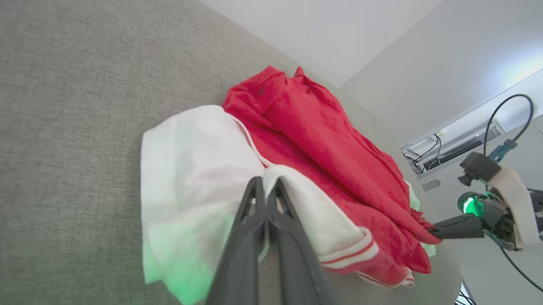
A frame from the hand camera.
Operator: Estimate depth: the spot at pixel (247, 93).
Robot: About 21 cm.
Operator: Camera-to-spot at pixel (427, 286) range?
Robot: Close to 34 cm.
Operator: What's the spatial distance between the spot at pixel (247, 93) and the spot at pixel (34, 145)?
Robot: About 15 cm.
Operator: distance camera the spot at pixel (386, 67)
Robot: Around 82 cm.
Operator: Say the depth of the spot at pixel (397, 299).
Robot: Roughly 27 cm.
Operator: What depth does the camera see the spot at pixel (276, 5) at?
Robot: Close to 51 cm.
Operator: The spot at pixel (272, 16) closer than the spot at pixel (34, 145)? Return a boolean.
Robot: false
